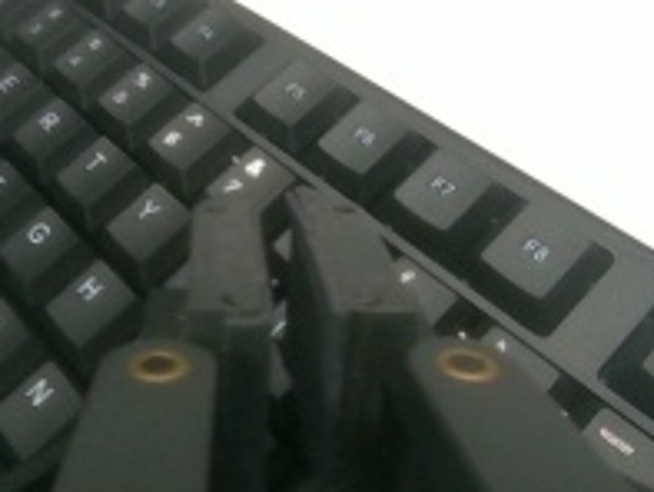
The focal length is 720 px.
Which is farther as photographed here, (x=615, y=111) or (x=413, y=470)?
(x=615, y=111)

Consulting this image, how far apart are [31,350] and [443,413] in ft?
0.299

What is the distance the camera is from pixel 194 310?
7.4 cm

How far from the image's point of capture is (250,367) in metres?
0.074

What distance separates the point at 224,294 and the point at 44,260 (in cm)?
7.5

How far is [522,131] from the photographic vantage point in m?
0.168

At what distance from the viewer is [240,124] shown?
153 mm

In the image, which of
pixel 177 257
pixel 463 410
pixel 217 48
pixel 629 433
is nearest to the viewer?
pixel 463 410

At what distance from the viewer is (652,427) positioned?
11.6 centimetres

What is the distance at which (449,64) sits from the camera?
18.0cm

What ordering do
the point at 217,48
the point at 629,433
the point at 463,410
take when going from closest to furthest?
the point at 463,410, the point at 629,433, the point at 217,48

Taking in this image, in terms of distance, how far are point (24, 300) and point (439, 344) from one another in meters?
0.095

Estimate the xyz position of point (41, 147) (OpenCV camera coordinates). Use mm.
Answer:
(-63, -22, 151)

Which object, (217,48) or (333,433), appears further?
(217,48)

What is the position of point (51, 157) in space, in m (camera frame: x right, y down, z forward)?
(-0.060, -0.019, 0.151)

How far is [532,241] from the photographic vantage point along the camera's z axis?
12.9 centimetres

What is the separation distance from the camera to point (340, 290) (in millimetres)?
79

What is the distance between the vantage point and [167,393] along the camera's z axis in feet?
0.208

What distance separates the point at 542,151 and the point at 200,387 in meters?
0.121

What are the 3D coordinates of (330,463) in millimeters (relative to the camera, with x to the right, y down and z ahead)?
(0, 24, 83)

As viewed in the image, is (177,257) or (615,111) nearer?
(177,257)

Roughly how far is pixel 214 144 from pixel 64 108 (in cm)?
3.9

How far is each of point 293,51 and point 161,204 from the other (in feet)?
0.155
